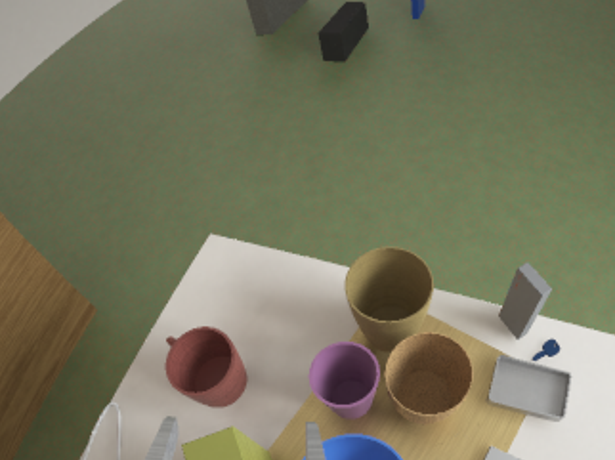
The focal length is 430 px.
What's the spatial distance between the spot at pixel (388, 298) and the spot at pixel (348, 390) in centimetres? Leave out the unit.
12.2

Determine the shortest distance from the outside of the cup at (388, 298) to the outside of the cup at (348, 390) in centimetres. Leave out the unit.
2.0

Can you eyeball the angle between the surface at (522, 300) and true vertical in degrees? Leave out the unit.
0

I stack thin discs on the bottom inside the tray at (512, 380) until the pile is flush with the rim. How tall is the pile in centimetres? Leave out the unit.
1.1

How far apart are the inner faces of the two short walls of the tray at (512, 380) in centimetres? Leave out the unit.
9.0

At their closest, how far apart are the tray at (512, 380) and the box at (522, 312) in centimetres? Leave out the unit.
3.0

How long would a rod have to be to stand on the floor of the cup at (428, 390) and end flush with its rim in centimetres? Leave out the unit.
7.7

